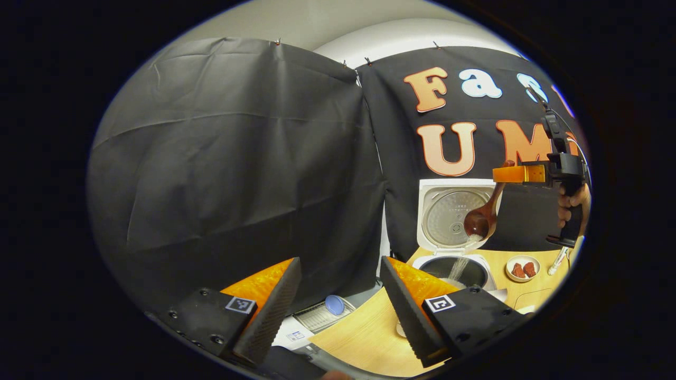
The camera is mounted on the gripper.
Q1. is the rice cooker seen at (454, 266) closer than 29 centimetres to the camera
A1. no

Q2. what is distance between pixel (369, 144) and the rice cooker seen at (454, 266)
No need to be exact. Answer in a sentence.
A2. The vector from pixel (369, 144) to the rice cooker seen at (454, 266) has a length of 88 centimetres.

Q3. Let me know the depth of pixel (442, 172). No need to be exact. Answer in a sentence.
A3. The z-distance from the camera to pixel (442, 172) is 79 centimetres.

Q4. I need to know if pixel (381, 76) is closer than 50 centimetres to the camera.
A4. no

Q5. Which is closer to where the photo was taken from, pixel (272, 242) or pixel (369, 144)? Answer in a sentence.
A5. Looking at pixel (272, 242) and pixel (369, 144), the camera sits closer to pixel (272, 242).

